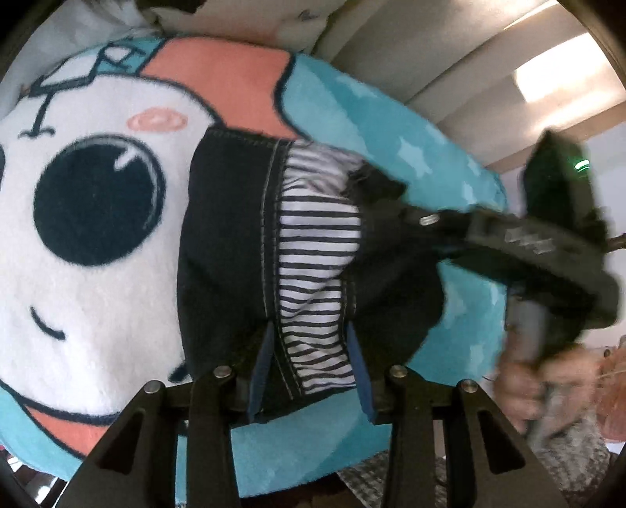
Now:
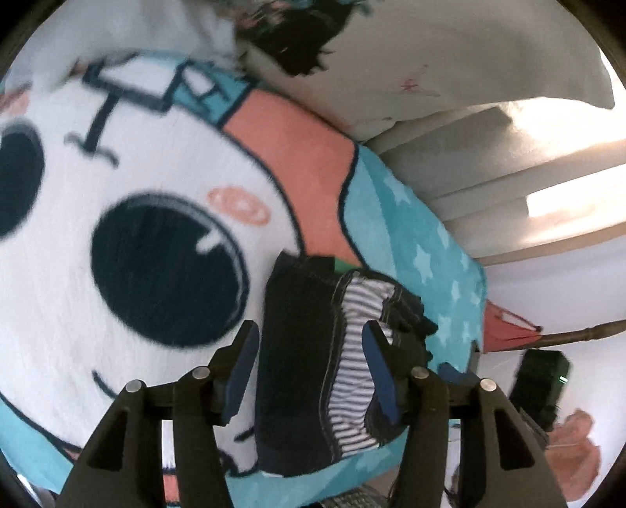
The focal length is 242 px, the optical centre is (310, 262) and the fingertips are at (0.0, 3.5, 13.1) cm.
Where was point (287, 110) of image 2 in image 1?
[205, 43]
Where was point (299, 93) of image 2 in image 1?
[212, 26]
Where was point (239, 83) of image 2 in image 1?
[155, 40]
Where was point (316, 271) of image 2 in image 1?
[240, 134]
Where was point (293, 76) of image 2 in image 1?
[194, 11]
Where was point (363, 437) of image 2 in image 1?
[335, 362]
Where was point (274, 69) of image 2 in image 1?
[179, 15]
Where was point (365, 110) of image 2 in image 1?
[275, 13]
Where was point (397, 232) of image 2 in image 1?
[366, 123]
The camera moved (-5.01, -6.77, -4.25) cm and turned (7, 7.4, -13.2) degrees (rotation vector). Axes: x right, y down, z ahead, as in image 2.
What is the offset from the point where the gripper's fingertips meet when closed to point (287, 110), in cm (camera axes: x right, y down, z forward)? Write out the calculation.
Match in image 1: (205, 43)
Lens distortion: too large to triangulate
Depth by eye ~ 20.2 cm
Right of the camera ~ -2.3 cm
Down from the camera ~ -14.9 cm
Offset = (right, down, depth) - fingertips = (-2.3, -14.9, 20.2) - (0.0, 3.5, 13.1) = (-2.3, -18.4, 7.1) cm
If I closed now, would that point be between the fingertips? no
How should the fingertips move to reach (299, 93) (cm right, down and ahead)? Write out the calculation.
Match in image 1: (212, 26)
Lens distortion: too large to triangulate
Depth by eye ~ 18.9 cm
Right of the camera ~ -1.1 cm
Down from the camera ~ -16.1 cm
Offset = (right, down, depth) - fingertips = (-1.1, -16.1, 18.9) - (0.0, 3.5, 13.1) = (-1.1, -19.6, 5.8) cm
If I closed now, would that point be between the fingertips? no
